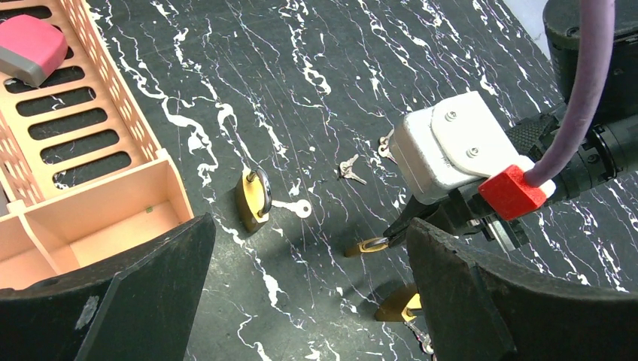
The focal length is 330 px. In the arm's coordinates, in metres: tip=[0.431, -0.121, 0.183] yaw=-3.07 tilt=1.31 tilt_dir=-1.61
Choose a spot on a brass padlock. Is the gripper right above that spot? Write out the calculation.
Brass padlock: pixel (253, 198)
Where the gripper would land: (240, 272)
Offset right in the picture ≈ -0.001 m
Offset up in the picture ≈ 0.055 m
Picture right, in the arm's axes = (cos(yaw), sin(yaw)) = (cos(-3.07), sin(-3.07)) = (-0.997, -0.072)
Picture up, in the arm's axes = (-sin(yaw), cos(yaw)) = (0.072, -0.997)
Move = offset right × picture right + offset up × picture up = -0.001 × (-0.997, -0.072) + 0.055 × (0.072, -0.997) = (0.005, -0.055) m
Target = tip + move = (0.431, -0.121) + (0.005, -0.055) = (0.436, -0.176) m
Length of the move = √(0.005² + (-0.055)²) = 0.055 m
Lined up (within 0.02 m)? 0.055 ≥ 0.02, so no
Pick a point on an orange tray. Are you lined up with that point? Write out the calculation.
Orange tray: pixel (71, 226)
Where the gripper would land: (240, 272)
Offset right in the picture ≈ -0.126 m
Offset up in the picture ≈ 0.019 m
Picture right, in the arm's axes = (cos(yaw), sin(yaw)) = (cos(-3.07), sin(-3.07)) = (-0.997, -0.072)
Picture up, in the arm's axes = (-sin(yaw), cos(yaw)) = (0.072, -0.997)
Move = offset right × picture right + offset up × picture up = -0.126 × (-0.997, -0.072) + 0.019 × (0.072, -0.997) = (0.127, -0.010) m
Target = tip + move = (0.431, -0.121) + (0.127, -0.010) = (0.558, -0.131) m
Length of the move = √(0.127² + (-0.010)²) = 0.127 m
Lined up (within 0.02 m)? 0.127 ≥ 0.02, so no
